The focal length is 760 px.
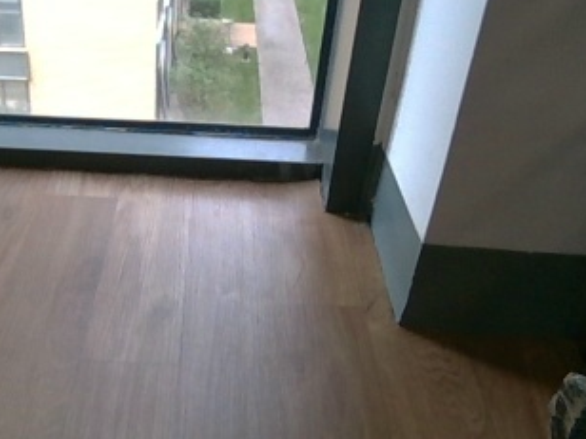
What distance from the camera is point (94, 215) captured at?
1.021 metres

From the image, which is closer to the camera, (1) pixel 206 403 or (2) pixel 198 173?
(1) pixel 206 403

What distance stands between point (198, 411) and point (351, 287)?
10.52 inches

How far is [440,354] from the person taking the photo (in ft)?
2.744

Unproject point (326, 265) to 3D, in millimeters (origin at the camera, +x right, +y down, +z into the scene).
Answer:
(38, 57, 958)

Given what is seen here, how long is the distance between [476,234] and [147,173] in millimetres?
551

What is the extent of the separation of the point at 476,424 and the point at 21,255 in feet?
1.846

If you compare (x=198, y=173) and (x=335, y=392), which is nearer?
(x=335, y=392)

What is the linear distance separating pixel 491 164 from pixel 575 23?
0.493 feet

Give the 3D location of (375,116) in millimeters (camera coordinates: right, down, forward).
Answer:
(106, -135, 1040)

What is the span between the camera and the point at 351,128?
1.053 metres

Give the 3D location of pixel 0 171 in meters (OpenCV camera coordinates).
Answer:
(-0.447, -0.074, 1.115)

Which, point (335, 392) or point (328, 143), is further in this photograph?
point (328, 143)

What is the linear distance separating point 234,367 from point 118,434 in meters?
0.144

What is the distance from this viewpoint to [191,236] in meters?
0.990

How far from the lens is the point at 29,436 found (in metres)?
0.683

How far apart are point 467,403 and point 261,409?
0.667ft

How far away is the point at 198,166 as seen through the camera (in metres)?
1.181

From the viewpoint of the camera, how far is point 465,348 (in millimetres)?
849

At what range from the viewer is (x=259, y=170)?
3.903ft

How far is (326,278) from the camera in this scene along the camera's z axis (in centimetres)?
93.4
